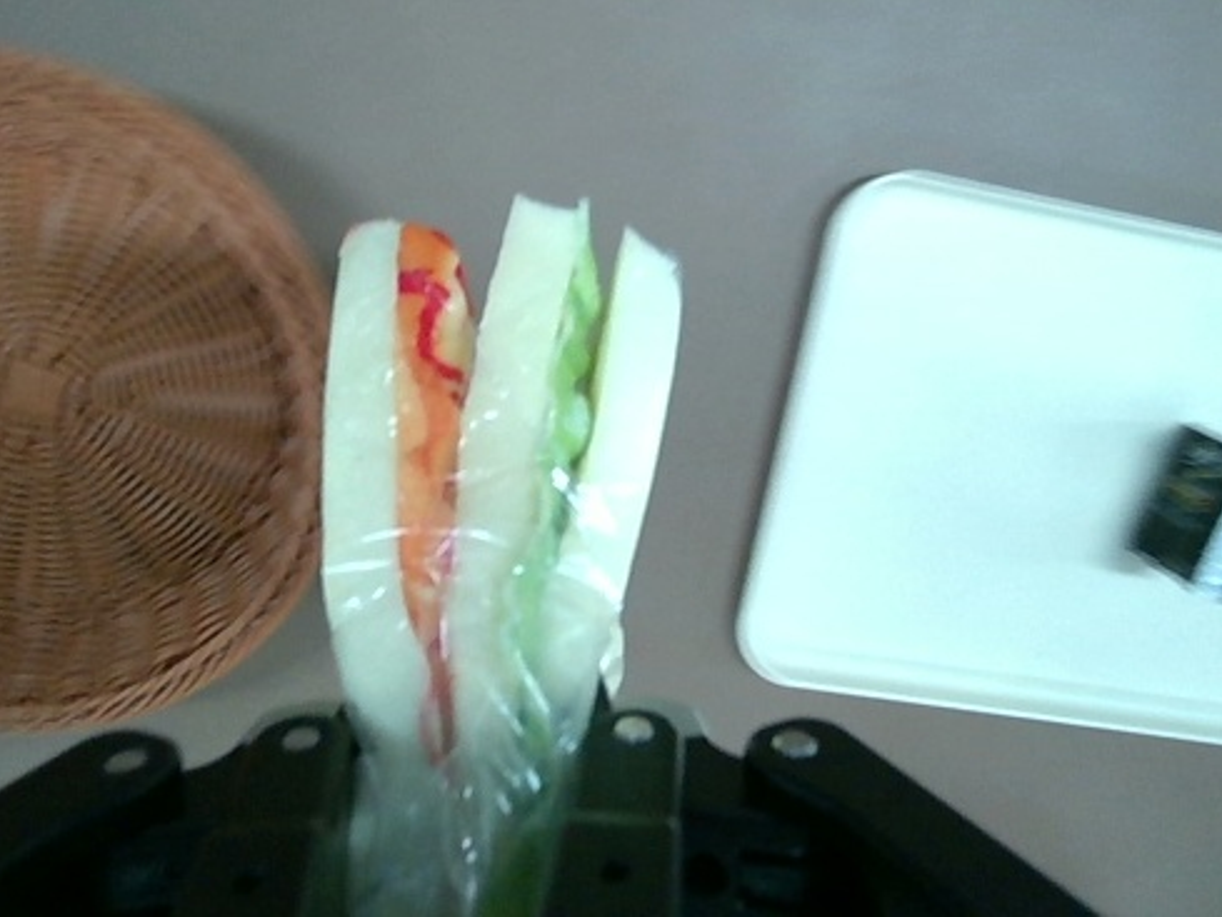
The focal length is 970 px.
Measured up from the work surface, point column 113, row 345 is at 1.6 centimetres.
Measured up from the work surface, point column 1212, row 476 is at 3.1 centimetres.
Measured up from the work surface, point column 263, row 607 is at 5.2 centimetres.
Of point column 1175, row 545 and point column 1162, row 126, point column 1162, row 126 is lower.
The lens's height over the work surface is 45.4 centimetres.
